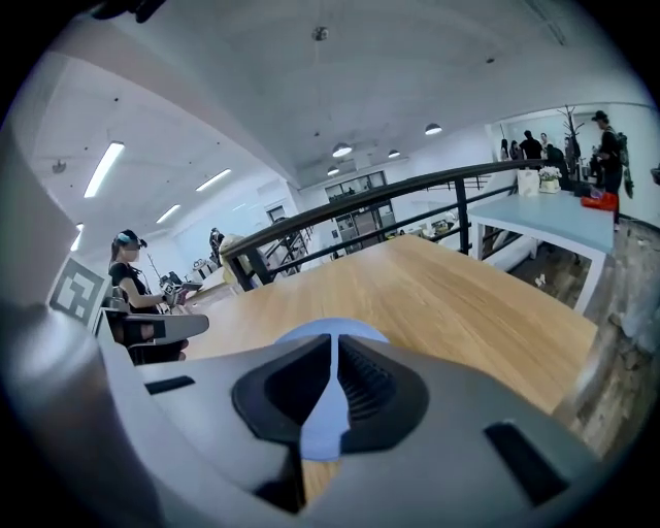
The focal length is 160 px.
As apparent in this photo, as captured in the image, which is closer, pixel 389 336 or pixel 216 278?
pixel 389 336

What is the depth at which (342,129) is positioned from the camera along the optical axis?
3.90m

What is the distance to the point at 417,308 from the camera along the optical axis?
31.8 cm

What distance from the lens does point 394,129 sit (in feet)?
14.34

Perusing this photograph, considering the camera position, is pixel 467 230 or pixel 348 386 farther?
pixel 467 230

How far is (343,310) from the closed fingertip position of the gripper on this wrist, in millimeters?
309

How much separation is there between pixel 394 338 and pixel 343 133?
5776 mm

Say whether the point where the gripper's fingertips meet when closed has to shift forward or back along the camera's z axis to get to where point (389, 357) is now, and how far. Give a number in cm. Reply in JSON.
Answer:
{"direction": "back", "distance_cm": 3.6}

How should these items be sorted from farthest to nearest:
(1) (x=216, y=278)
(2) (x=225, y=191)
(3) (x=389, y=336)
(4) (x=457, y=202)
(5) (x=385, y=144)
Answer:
(5) (x=385, y=144), (2) (x=225, y=191), (1) (x=216, y=278), (4) (x=457, y=202), (3) (x=389, y=336)

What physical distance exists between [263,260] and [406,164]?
297.18 inches

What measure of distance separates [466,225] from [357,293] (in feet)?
3.35

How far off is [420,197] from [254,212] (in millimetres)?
6605

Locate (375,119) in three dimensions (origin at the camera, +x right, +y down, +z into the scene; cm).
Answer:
(123.9, -435.2, 365.6)

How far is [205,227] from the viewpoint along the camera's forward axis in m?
4.41

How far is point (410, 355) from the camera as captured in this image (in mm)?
72

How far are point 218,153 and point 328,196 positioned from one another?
14.774 feet

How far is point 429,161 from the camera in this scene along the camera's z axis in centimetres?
486.6

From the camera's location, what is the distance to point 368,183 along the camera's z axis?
6.44 metres

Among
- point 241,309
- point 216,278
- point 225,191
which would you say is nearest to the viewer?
point 241,309

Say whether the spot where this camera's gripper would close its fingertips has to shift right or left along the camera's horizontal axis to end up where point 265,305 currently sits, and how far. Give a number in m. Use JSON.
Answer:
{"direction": "left", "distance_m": 0.268}

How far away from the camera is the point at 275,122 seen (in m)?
2.71

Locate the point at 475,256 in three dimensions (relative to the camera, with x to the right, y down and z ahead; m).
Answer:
(0.903, -0.033, 0.793)

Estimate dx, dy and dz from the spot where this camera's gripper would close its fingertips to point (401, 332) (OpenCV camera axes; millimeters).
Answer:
(140, 90, 174)

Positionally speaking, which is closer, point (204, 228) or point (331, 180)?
point (204, 228)

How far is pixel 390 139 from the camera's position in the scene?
5030mm

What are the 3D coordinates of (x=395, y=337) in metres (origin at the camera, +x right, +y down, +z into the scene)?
(0.118, 0.150, 0.275)

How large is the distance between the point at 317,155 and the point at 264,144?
3757 millimetres
